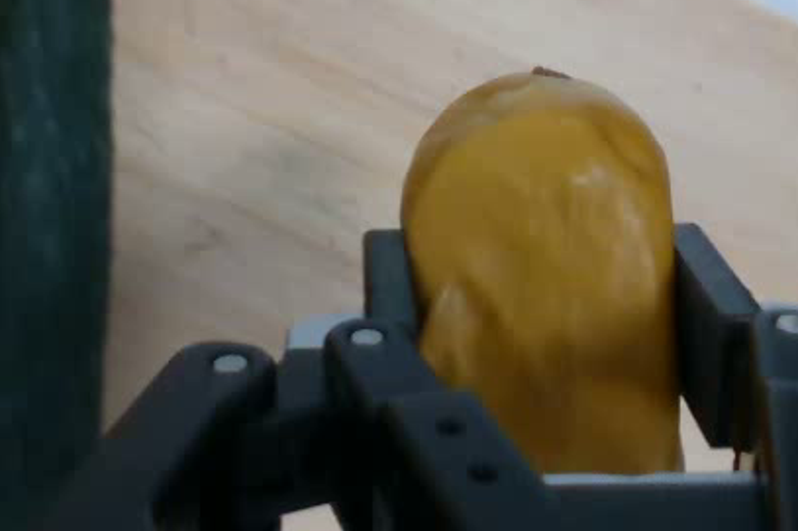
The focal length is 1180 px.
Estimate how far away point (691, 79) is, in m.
0.340
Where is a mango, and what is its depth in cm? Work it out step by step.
Location: (546, 257)
Opposite edges: (414, 278), (673, 268)
Size in pixels = √((673 - 414)² + (278 - 268)²) = 259 px
Real size ≈ 3.9 cm
Distance from the camera = focal length · real size / size in pixels = 1180 · 3.9 / 259 = 17.8 cm
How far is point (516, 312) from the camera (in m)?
0.172
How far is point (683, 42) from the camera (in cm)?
34.2
